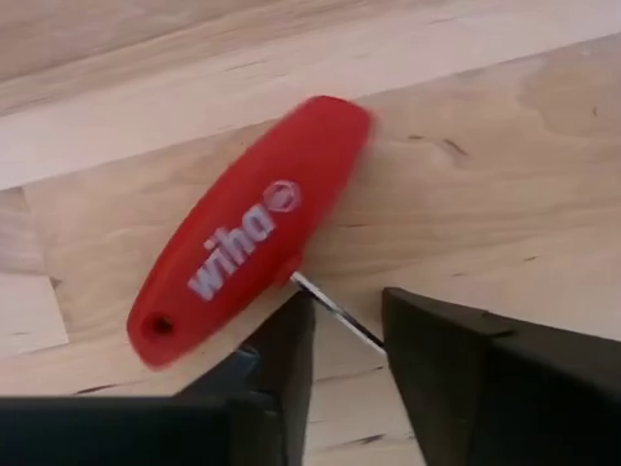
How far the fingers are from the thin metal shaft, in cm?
1.5 cm.

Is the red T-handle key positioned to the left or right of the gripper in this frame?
It's left for the red T-handle key.

